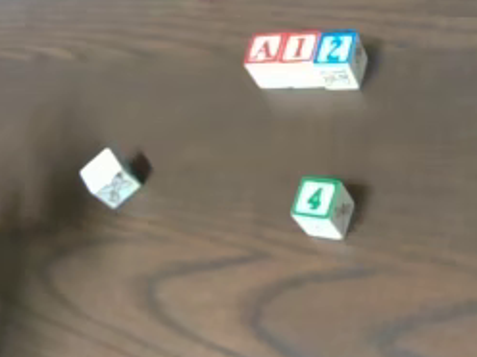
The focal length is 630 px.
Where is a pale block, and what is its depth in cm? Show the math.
Location: (112, 183)
Endpoints: (92, 162), (127, 197)
Apparent size = sqrt((127 - 92)^2 + (197 - 162)^2) = 49 px
Actual size ≈ 3.9 cm
Distance from the camera = focal length * actual size / apparent size = 630 * 3.9 / 49 = 50.1 cm
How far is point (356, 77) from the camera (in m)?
0.47
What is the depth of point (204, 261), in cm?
46.3
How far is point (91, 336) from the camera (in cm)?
47.3
